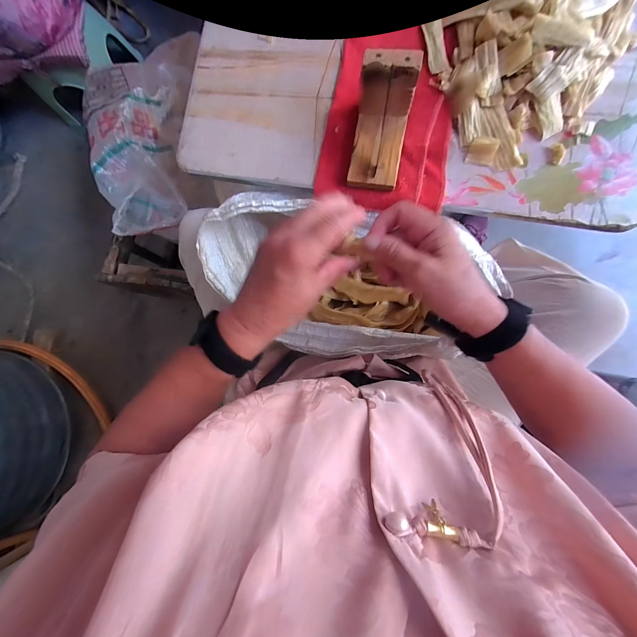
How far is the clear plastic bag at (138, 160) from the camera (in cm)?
51.3
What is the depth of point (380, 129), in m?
0.283
